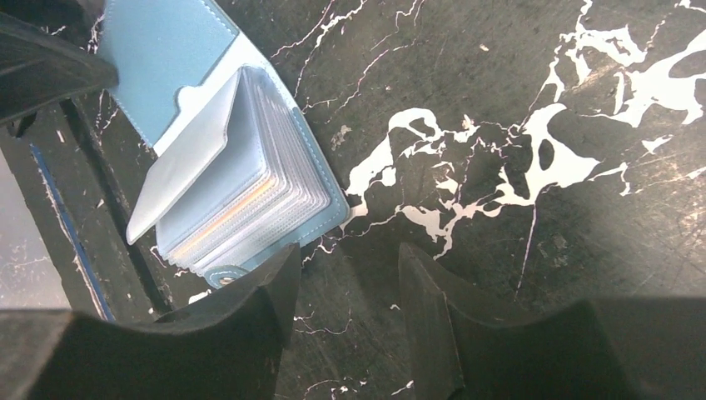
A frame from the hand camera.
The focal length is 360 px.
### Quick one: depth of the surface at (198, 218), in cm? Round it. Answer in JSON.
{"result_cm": 16}

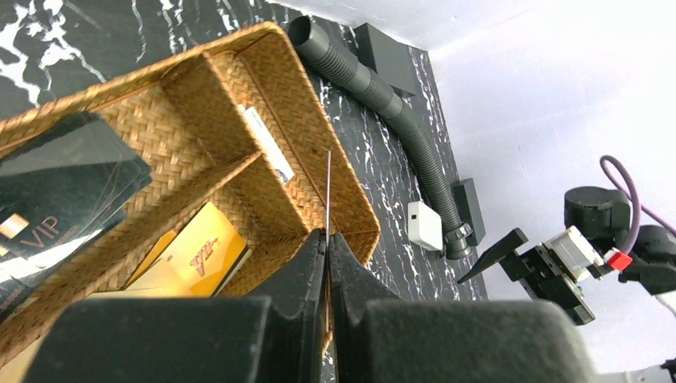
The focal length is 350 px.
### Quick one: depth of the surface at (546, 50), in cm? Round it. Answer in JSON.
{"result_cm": 77}

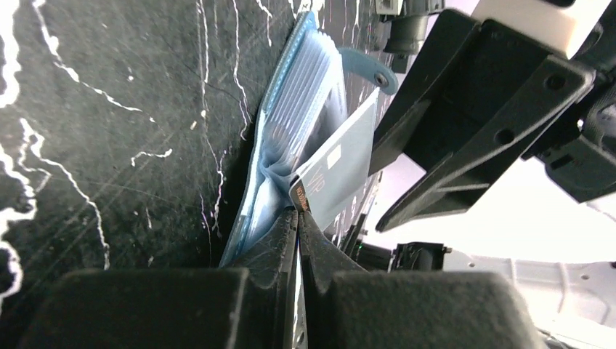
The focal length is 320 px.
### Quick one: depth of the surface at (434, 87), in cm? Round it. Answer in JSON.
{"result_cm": 19}

